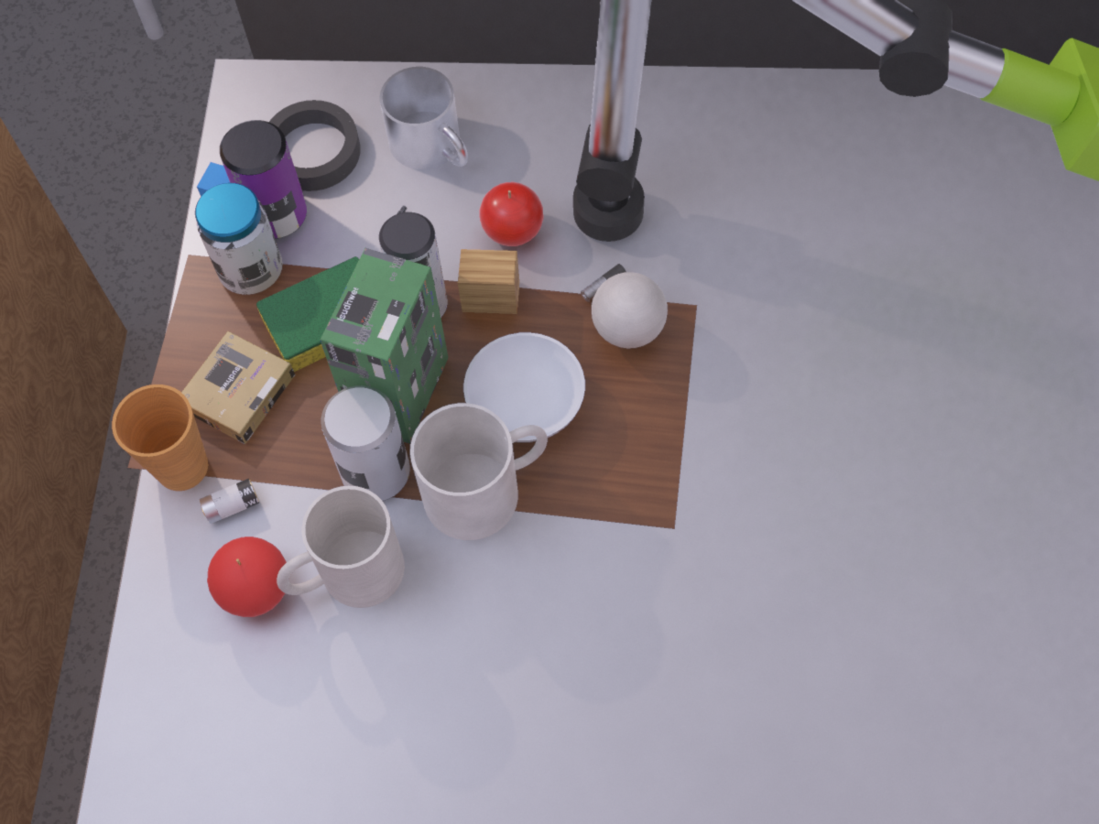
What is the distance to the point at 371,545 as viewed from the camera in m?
1.35

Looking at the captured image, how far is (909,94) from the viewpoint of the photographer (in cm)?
120.8

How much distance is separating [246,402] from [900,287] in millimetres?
662

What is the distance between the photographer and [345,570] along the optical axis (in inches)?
48.65

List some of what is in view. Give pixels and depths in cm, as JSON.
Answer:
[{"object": "can", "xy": [266, 172], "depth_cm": 140.2}, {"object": "bowl", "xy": [527, 382], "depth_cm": 141.9}]

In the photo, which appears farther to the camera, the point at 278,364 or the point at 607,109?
the point at 278,364

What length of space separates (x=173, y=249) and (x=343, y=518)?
1109 millimetres

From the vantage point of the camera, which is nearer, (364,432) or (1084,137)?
(1084,137)

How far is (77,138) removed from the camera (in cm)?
238.7

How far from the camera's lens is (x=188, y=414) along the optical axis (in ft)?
4.37

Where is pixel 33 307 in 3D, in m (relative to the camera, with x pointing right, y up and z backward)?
(-0.667, 0.135, -1.861)

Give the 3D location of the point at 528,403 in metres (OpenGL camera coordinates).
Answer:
(-0.020, 0.009, -1.408)

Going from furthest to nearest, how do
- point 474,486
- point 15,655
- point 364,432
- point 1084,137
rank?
point 15,655 → point 474,486 → point 364,432 → point 1084,137

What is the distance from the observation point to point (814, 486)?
1366mm

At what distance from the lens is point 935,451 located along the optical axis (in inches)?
54.28

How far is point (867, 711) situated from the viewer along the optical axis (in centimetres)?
127.1

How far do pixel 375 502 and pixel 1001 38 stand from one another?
3.244ft

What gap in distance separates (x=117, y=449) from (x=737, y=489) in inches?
44.14
